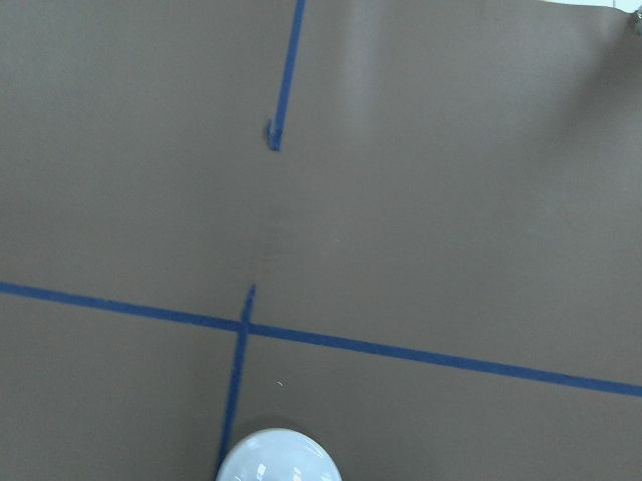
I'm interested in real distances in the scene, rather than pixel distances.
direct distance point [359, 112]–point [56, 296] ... 345 mm
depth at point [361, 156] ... 469 mm
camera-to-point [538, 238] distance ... 451 mm
